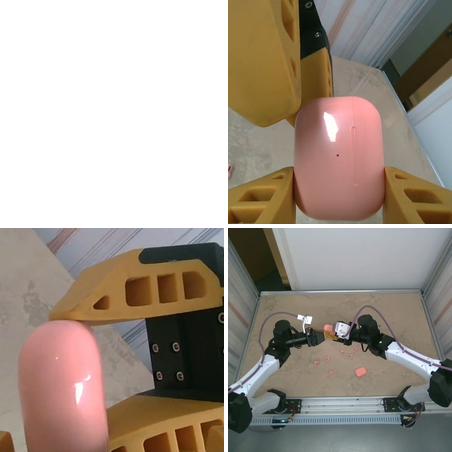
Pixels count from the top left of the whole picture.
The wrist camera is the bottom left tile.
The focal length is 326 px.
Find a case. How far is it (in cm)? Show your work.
Pixel: (61, 405)
Endpoints: (22, 409), (104, 401)
Span in pixels = sqrt((104 - 22)**2 + (409 - 401)**2) = 82 px
Real span ~ 2.0 cm
Distance from the camera = focal length * real span / span in pixels = 326 * 2.0 / 82 = 8.0 cm
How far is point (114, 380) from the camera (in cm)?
61.9
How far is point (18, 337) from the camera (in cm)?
49.5
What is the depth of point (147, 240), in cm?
74.7
